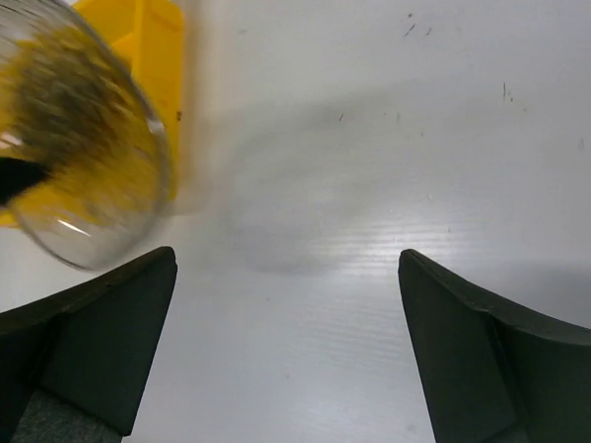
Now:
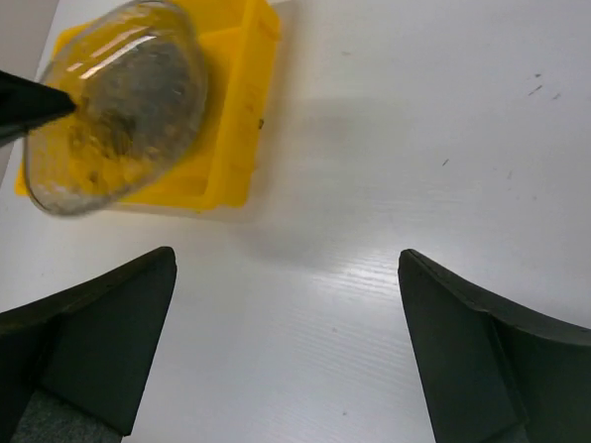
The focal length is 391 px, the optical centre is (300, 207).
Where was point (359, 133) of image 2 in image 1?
[265, 105]
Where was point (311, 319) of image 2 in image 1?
[249, 292]
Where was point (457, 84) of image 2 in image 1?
[343, 38]
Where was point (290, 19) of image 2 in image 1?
[190, 8]
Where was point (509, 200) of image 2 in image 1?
[402, 140]
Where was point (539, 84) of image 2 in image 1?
[414, 22]
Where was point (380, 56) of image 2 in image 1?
[273, 27]
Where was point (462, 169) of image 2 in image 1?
[358, 119]
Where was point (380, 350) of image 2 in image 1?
[311, 308]
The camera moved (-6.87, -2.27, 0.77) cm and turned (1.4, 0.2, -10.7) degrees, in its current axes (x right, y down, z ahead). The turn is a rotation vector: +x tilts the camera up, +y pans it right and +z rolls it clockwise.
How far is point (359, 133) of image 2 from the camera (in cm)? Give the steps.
Same point in image 1: (265, 105)
Lens distortion: small
Without the rotation = (265, 105) rotated by (-1.4, -0.2, 10.7) degrees = (282, 110)
Shift in x = 282 - 359 = -77 px
Pixels from centre = 282 - 300 = -18 px
Depth = (focal length × move right - pixels from centre × move ahead) / shift = (391 × (-6.87) - (-18) × 0.77) / (-77) = (-2686.17 - (-13.86)) / (-77) = -2672.31 / (-77) = 34.7 cm
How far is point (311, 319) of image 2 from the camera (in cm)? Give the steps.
Same point in image 1: (249, 292)
Lens distortion: small
Without the rotation = (249, 292) rotated by (-1.4, -0.2, 10.7) degrees = (231, 291)
Shift in x = 231 - 311 = -80 px
Pixels from centre = 231 - 300 = -69 px
Depth = (focal length × move right - pixels from centre × move ahead) / shift = (391 × (-6.87) - (-69) × 0.77) / (-80) = (-2686.17 - (-53.13)) / (-80) = -2633.04 / (-80) = 32.9 cm
